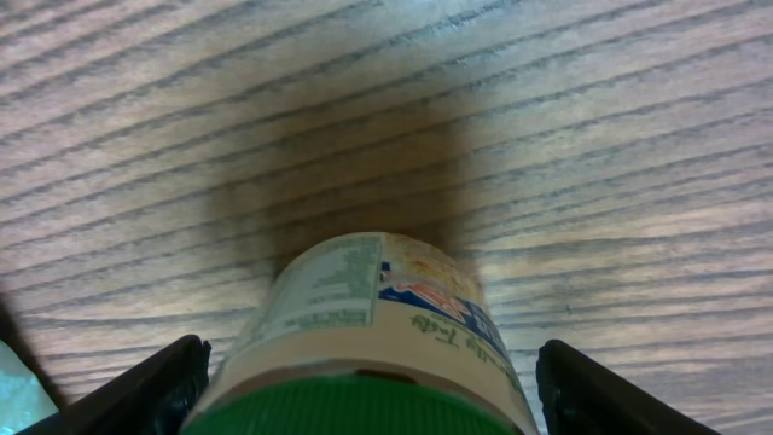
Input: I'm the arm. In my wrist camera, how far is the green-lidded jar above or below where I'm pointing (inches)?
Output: Up 1.1 in.
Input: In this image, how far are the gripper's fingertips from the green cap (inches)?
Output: 1.7 in.
